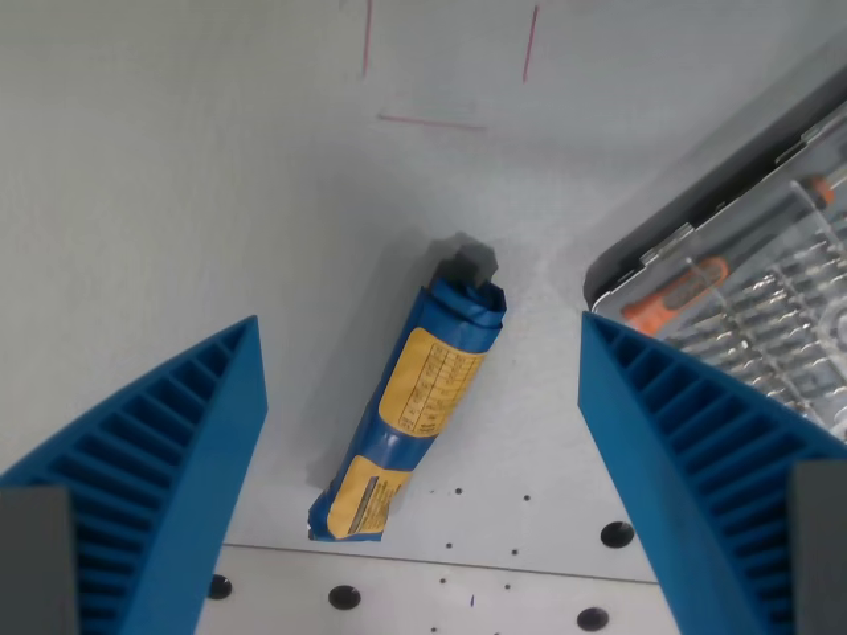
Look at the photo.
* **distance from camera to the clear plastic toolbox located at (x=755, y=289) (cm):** 34.9
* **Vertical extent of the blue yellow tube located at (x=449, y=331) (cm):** 3.4
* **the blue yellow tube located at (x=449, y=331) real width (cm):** 3.6
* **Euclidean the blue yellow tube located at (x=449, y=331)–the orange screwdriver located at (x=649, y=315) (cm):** 8.8
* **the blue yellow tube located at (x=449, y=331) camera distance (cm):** 33.8
